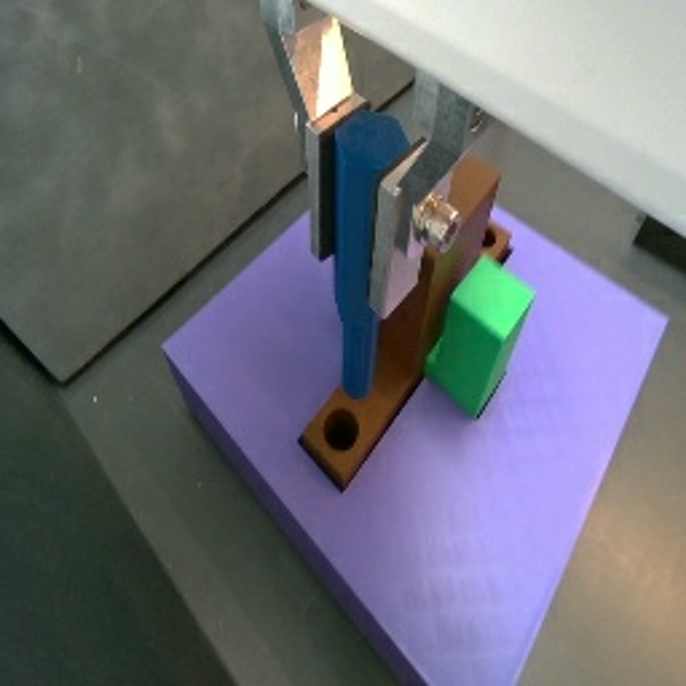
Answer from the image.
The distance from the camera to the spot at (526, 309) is 8.0 in.
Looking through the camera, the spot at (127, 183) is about 12.9 in away.
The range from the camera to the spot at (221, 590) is 9.6 in.
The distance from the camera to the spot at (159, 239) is 13.5 in.
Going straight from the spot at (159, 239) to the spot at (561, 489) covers 12.4 in.
